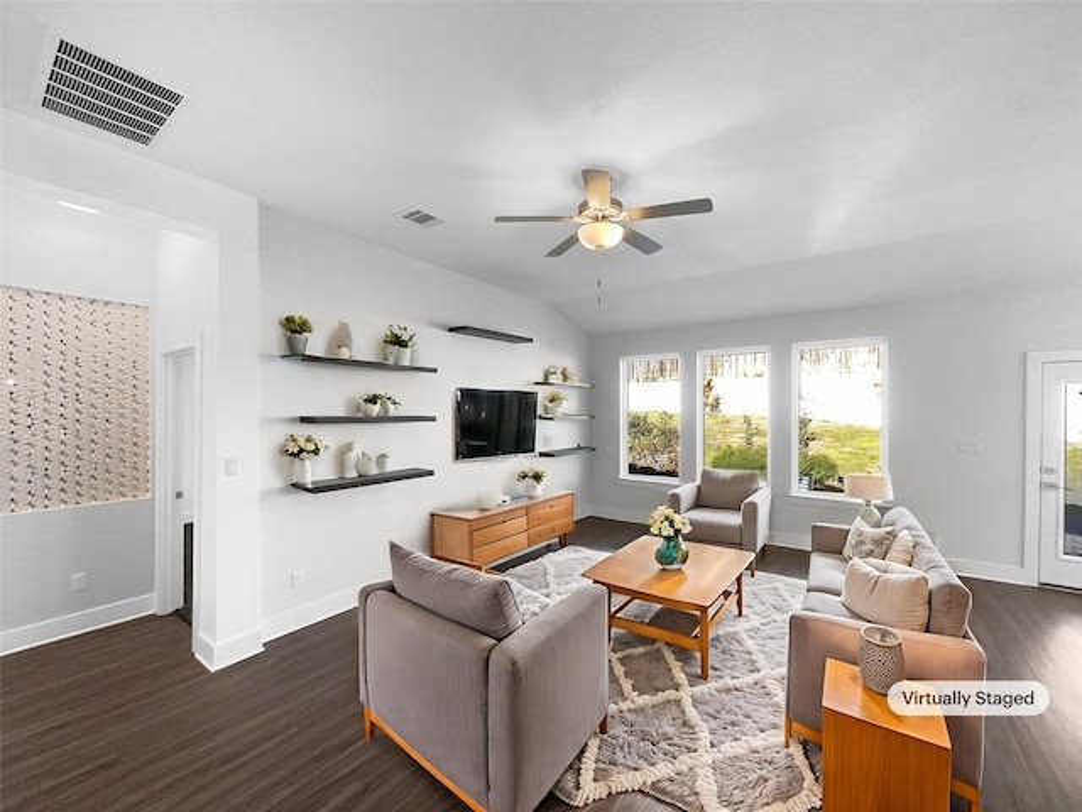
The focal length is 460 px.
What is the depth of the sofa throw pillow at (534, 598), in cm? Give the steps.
Edge pixels: (509, 577), (525, 622)
Actual size ≈ 20.6 cm
Apparent size = sqrt((525 - 509)^2 + (622 - 577)^2) = 48 px
Depth = focal length * actual size / apparent size = 460 * 20.6 / 48 = 197.4 cm
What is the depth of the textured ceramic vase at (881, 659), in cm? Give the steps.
Edge pixels: (881, 625), (881, 695)
Actual size ≈ 26.1 cm
Apparent size = 695 - 625 = 70 px
Depth = focal length * actual size / apparent size = 460 * 26.1 / 70 = 171.5 cm
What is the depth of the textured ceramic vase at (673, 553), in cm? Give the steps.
Edge pixels: (654, 553), (689, 553)
Actual size ≈ 24.0 cm
Apparent size = 689 - 654 = 35 px
Depth = focal length * actual size / apparent size = 460 * 24.0 / 35 = 315.4 cm
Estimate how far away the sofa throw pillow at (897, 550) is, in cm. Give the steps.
Edge pixels: (906, 529), (897, 563)
Actual size ≈ 20.8 cm
Apparent size = sqrt((906 - 897)^2 + (563 - 529)^2) = 35 px
Depth = focal length * actual size / apparent size = 460 * 20.8 / 35 = 273.4 cm
